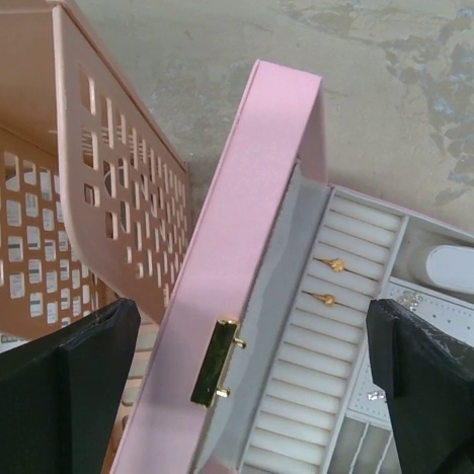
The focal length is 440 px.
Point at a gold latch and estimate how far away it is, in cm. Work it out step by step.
Position in the image: (225, 339)
Edge pixels: (206, 406), (234, 321)
Size in pixels = √((234 − 206)² + (406 − 321)²) = 89 px
Physical size ≈ 3.1 cm
Depth = focal length × physical size / size in pixels = 440 × 3.1 / 89 = 15.3 cm
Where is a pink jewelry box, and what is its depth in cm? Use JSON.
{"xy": [260, 402], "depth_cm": 32.7}
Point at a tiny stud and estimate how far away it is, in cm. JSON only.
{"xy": [326, 299], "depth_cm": 33.7}
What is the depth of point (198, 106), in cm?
41.0
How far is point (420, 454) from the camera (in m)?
0.10
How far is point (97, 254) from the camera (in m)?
0.15
